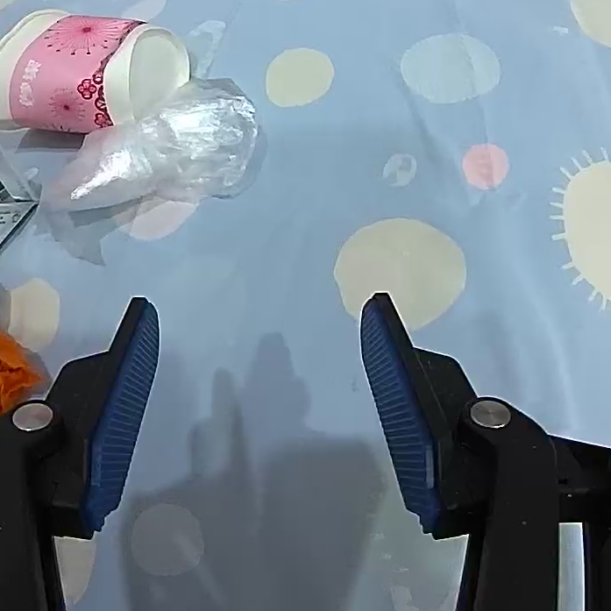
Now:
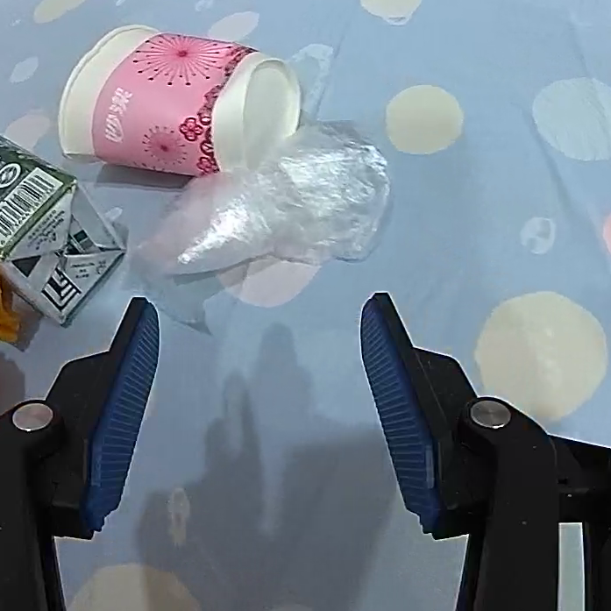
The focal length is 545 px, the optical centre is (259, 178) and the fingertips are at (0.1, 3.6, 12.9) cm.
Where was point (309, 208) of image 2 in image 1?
[186, 150]
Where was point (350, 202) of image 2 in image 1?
[220, 144]
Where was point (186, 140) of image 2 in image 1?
[83, 99]
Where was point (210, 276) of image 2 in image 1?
[105, 216]
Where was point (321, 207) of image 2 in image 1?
[196, 149]
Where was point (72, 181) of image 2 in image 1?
out of view
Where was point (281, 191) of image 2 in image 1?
[162, 137]
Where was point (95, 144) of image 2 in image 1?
[11, 109]
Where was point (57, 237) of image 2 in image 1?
out of view
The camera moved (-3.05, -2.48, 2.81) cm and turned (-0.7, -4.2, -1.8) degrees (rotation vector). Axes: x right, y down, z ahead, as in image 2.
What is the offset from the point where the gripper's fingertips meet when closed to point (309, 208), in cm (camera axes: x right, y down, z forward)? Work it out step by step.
In image 1: (186, 150)
Lens distortion: small
With the camera's turn undone = (186, 150) rotated by (0.7, 4.2, 1.8) degrees = (227, 142)
Parallax in x = 227 - 309 = -82 px
Pixels from centre = 227 - 259 = -32 px
Depth = (focal length * move right - pixels from centre * move ahead) / parallax = (545 * (-3.05) - (-32) * 2.81) / (-82) = (-1662.25 - (-89.92)) / (-82) = -1572.33 / (-82) = 19.2 cm
Right of the camera = (x - centre x) * depth / focal length = (309 - 259) * 19.2 / 545 = 1.8 cm
Down from the camera = (y - centre y) * depth / focal length = (208 - 178) * 19.2 / 545 = 1.1 cm
Offset = (right, down, depth) - fingertips = (1.8, 1.1, 19.2) - (0.1, 3.6, 12.9) = (1.7, -2.5, 6.3) cm
Would the fingertips close on that exact spot? no
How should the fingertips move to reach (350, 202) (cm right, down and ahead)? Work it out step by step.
In image 1: (220, 144)
Lens distortion: small
With the camera's turn undone = (220, 144) rotated by (0.7, 4.2, 1.8) degrees = (261, 137)
Parallax in x = 261 - 350 = -89 px
Pixels from centre = 261 - 259 = 2 px
Depth = (focal length * move right - pixels from centre * move ahead) / parallax = (545 * (-3.05) - 2 * 2.81) / (-89) = (-1662.25 - 5.62) / (-89) = -1667.87 / (-89) = 18.7 cm
Right of the camera = (x - centre x) * depth / focal length = (350 - 259) * 18.7 / 545 = 3.1 cm
Down from the camera = (y - centre y) * depth / focal length = (202 - 178) * 18.7 / 545 = 0.8 cm
Offset = (right, down, depth) - fingertips = (3.1, 0.8, 18.7) - (0.1, 3.6, 12.9) = (3.0, -2.8, 5.8) cm
Would the fingertips close on that exact spot? no
